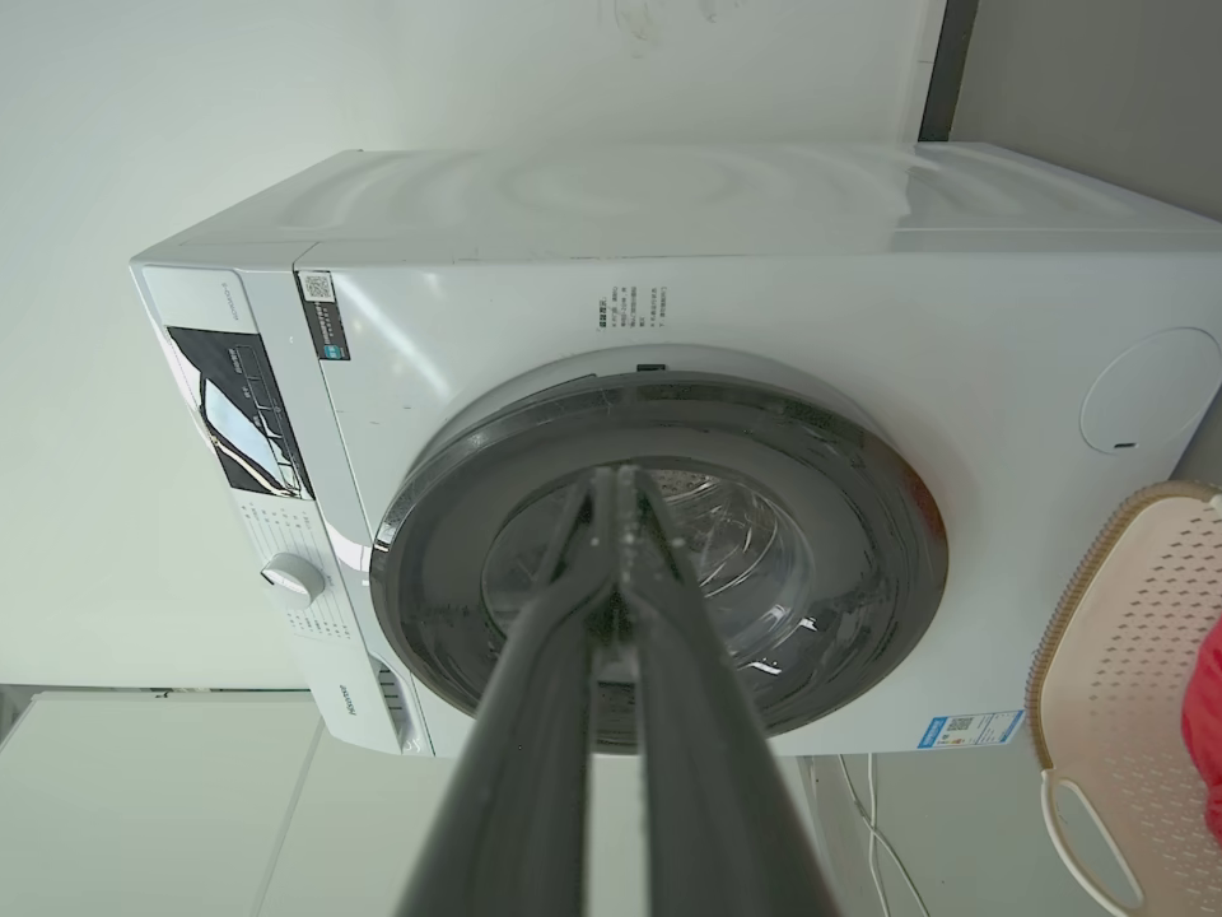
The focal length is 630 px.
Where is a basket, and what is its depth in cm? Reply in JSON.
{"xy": [1189, 539], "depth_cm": 46.1}
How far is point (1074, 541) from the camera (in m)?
0.593
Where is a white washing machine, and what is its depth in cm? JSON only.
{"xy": [900, 341], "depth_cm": 46.8}
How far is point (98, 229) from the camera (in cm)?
103.3
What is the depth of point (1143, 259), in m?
0.441
